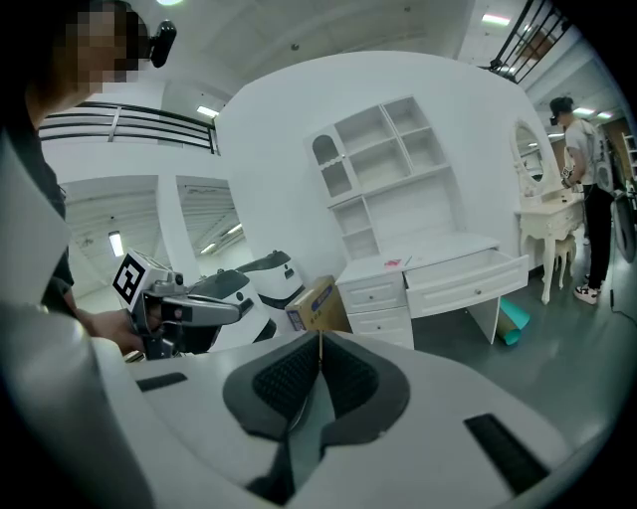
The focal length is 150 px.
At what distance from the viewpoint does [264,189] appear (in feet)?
5.587

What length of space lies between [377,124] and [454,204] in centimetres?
96.1

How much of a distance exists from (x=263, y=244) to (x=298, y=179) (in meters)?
0.937

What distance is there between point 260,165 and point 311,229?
3.509 ft

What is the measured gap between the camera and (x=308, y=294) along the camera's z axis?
1151 millimetres

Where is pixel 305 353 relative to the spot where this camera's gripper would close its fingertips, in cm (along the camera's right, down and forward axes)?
(-0.3, 1.1, -1.9)

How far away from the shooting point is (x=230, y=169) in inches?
73.44

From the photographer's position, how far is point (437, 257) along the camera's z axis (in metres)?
0.699

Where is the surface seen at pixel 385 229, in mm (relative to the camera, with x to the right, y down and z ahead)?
(600, -240, 1296)

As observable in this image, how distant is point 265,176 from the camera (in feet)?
5.420

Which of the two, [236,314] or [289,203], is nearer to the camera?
[236,314]

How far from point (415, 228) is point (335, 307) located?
3.363 ft

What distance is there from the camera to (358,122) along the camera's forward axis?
40.75 inches

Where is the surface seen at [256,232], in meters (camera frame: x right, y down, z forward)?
(-0.853, -0.313, 1.913)

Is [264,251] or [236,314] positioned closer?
[236,314]

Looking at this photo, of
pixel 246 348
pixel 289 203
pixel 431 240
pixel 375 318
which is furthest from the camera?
pixel 289 203

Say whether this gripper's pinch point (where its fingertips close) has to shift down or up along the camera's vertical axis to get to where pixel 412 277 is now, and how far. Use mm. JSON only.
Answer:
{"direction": "down", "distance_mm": 75}

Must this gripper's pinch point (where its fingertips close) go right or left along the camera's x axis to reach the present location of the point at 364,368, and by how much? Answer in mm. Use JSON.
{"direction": "right", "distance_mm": 27}

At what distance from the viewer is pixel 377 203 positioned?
126.9 cm

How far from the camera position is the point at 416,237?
3.922ft

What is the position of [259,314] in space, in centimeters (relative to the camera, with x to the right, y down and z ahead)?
(-39.1, 38.3, 89.4)

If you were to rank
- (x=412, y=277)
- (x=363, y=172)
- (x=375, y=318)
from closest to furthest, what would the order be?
(x=412, y=277) → (x=375, y=318) → (x=363, y=172)

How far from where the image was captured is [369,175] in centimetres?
122.5

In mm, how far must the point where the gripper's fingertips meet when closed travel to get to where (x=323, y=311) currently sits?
1163

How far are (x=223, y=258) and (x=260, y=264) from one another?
15.883 ft

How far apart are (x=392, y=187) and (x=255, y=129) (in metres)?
1.869

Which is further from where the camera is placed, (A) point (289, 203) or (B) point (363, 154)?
(A) point (289, 203)
